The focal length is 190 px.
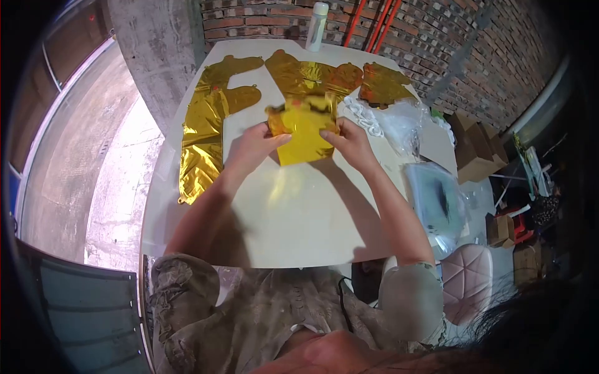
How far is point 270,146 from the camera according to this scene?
14.41 inches

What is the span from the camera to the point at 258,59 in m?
0.66

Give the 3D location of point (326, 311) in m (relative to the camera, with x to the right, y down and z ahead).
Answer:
(0.041, 0.230, 0.278)

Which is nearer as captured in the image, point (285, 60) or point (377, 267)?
point (285, 60)

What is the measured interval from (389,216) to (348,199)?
65.8 cm

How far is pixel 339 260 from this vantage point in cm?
39.4

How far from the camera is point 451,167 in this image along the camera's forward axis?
1.773 ft

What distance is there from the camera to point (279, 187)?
442 mm

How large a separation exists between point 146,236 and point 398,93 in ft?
3.37

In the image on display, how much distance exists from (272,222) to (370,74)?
2.450 ft

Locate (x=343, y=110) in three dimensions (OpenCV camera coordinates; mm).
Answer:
(134, -228, 590)

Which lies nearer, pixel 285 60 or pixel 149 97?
pixel 285 60

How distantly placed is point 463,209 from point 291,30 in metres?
1.13

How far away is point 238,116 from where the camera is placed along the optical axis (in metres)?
0.52

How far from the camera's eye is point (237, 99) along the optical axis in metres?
0.54

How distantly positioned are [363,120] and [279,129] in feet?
1.08

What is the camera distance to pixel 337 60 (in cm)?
72.9

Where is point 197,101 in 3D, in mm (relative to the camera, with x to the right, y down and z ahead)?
(-341, -257, 516)

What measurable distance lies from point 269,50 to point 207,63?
27.6cm

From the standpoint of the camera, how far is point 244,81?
584mm
